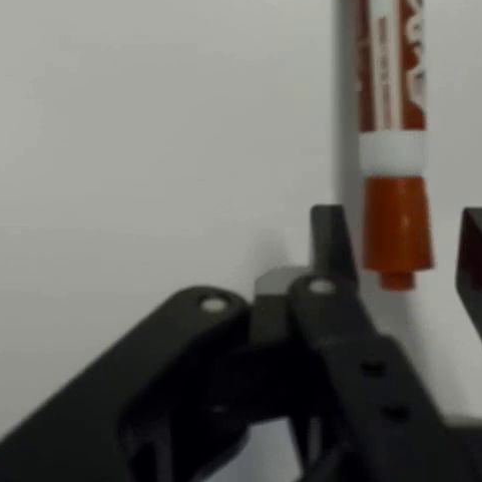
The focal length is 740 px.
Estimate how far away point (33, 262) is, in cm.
20.2
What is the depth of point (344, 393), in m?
0.092
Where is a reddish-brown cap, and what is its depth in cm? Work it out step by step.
Location: (397, 217)
Edges: (398, 178), (398, 290)
Span in the image = 290 - 178 = 112 px
True span ≈ 2.8 cm
Depth = focal length · true span / span in the image = 740 · 2.8 / 112 = 18.5 cm
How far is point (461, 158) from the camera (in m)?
0.207
